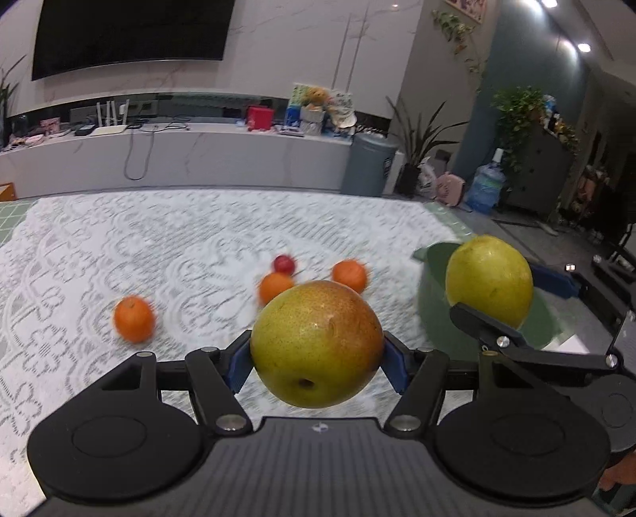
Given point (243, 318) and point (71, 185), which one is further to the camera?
point (71, 185)

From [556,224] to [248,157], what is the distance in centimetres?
372.6

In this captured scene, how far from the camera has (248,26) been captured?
1.232 m

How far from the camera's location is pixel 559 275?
15.0 centimetres

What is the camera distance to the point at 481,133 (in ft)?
7.082

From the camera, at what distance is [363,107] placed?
5.863 ft

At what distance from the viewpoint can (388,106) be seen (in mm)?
1827

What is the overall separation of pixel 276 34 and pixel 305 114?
551 millimetres

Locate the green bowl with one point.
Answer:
[433,306]

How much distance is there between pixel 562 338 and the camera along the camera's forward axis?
0.393 metres

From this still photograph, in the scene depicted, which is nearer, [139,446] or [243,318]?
[139,446]

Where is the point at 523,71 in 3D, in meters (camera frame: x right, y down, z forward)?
(1.915, -1.817, 1.816)

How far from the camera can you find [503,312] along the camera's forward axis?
153mm

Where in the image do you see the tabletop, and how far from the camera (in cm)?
(167, 254), 36.4 cm

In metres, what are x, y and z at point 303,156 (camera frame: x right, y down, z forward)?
(-0.089, -0.621, 1.608)

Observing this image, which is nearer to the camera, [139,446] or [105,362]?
[139,446]

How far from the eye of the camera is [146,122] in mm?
1348

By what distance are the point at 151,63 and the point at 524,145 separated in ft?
9.636

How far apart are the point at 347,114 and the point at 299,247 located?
62.57 inches

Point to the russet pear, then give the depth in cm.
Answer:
(317, 343), 10.8 cm
